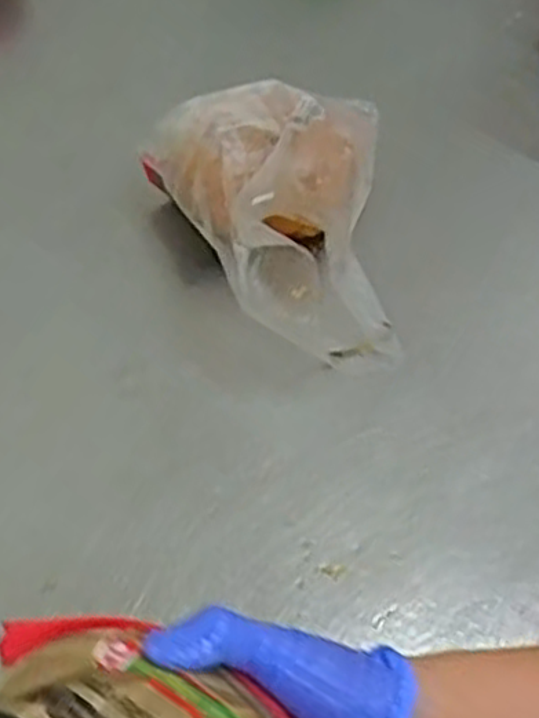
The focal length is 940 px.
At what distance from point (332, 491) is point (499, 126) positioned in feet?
1.30

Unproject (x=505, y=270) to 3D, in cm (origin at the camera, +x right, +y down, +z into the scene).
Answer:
(19.0, -7.1, 74.9)

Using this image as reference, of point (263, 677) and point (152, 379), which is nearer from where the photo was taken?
point (263, 677)

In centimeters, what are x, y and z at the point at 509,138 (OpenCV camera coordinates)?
(21.5, -19.8, 83.2)

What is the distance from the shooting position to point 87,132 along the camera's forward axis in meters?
0.80

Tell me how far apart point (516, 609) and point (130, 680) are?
1.010 feet

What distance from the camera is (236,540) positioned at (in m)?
0.61

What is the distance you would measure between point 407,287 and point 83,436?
0.873 feet

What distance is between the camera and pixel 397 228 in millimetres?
738

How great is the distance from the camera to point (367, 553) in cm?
60.5

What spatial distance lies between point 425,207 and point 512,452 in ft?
0.72

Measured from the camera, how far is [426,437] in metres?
0.66

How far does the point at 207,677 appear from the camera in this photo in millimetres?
372

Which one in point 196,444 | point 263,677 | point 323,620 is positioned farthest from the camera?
point 196,444

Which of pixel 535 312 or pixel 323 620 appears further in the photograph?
pixel 535 312

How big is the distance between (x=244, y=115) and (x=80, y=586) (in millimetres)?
352

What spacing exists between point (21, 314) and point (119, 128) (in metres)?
0.20

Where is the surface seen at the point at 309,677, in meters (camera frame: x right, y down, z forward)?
(0.017, 0.132, 0.395)

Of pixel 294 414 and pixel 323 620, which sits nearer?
pixel 323 620

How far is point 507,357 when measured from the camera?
0.70 metres

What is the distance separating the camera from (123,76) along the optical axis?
0.81m

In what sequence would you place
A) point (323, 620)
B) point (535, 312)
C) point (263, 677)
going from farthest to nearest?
point (535, 312) → point (323, 620) → point (263, 677)

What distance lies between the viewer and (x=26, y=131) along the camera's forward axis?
84.4 cm
